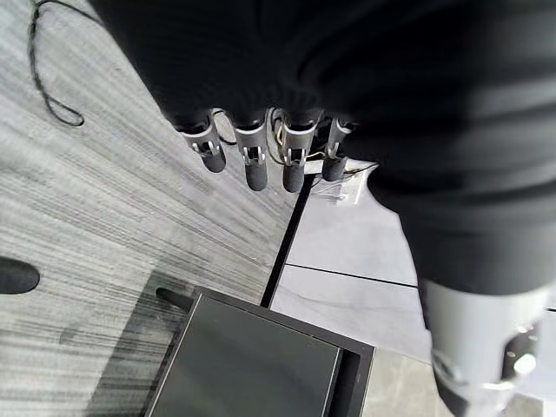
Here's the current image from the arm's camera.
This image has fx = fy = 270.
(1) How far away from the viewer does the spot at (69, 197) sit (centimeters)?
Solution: About 60.5 cm.
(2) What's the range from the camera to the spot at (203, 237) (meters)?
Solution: About 0.878 m.
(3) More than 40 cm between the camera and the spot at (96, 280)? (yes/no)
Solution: Yes.
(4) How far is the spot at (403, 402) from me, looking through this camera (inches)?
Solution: About 12.0 in.
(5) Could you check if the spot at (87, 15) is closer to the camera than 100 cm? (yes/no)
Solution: Yes.
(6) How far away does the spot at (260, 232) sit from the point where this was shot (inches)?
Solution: About 41.9 in.
